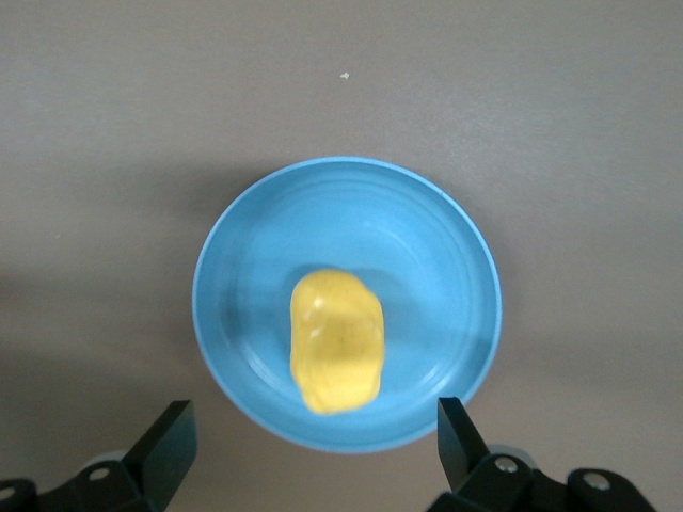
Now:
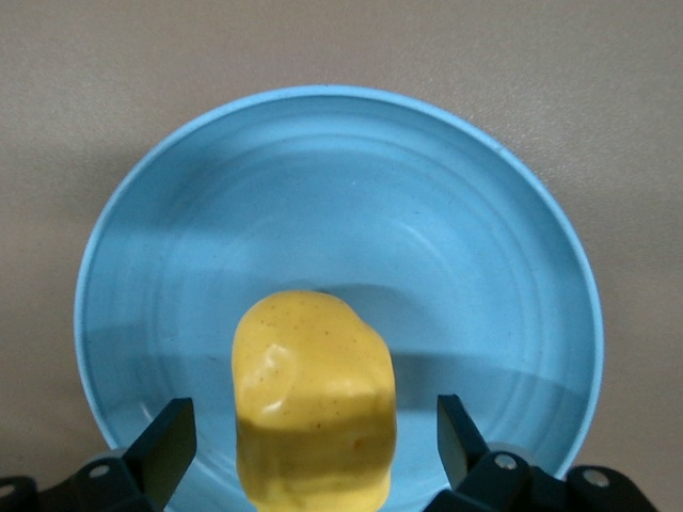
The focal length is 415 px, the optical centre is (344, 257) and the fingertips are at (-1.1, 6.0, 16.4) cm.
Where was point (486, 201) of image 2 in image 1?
[438, 220]
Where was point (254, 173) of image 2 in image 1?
[301, 200]
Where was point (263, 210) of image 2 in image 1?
[305, 222]
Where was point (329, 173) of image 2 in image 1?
[345, 201]
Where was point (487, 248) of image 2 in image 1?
[439, 248]
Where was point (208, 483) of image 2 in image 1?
[262, 394]
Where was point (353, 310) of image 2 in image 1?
[359, 283]
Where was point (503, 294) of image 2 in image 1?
[448, 276]
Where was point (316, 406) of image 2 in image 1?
[341, 330]
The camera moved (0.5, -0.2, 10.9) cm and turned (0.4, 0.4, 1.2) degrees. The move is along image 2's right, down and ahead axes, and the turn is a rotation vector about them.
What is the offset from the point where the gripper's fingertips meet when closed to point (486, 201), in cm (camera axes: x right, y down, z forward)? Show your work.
Match in image 1: (438, 220)
Lens distortion: small
Without the rotation = (438, 220) rotated by (-0.4, -0.4, -1.2) degrees = (434, 221)
Parallax in x = 434 − 486 = -52 px
Pixels from centre = 434 − 344 = 90 px
Depth = (focal length × move right − pixels from centre × move ahead) / parallax = (415 × 0.5 − 90 × 10.9) / (-52) = (207.5 − 981) / (-52) = -773.5 / (-52) = 14.9 cm
Right of the camera = (x − centre x) × depth / focal length = (486 − 344) × 14.9 / 415 = 5.1 cm
Down from the camera = (y − centre y) × depth / focal length = (201 − 257) × 14.9 / 415 = -2.0 cm
Offset = (right, down, depth) − fingertips = (5.1, -2.0, 14.9) − (-1.1, 6.0, 16.4) = (6.2, -8.0, -1.5) cm
Between the fingers? no
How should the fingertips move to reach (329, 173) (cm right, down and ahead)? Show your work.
Match in image 1: (345, 201)
Lens distortion: small
Without the rotation = (345, 201) rotated by (-0.4, -0.4, -1.2) degrees = (341, 204)
Parallax in y = 204 − 173 = 31 px
Pixels from centre = 204 − 257 = -53 px
Depth = (focal length × move down − pixels from centre × move ahead) / parallax = (415 × (-0.2) − (-53) × 10.9) / 31 = (-83 − (-577.7)) / 31 = 494.7 / 31 = 16.0 cm
Right of the camera = (x − centre x) × depth / focal length = (329 − 344) × 16.0 / 415 = -0.6 cm
Down from the camera = (y − centre y) × depth / focal length = (173 − 257) × 16.0 / 415 = -3.2 cm
Offset = (right, down, depth) − fingertips = (-0.6, -3.2, 16.0) − (-1.1, 6.0, 16.4) = (0.5, -9.2, -0.4) cm
Between the fingers? no
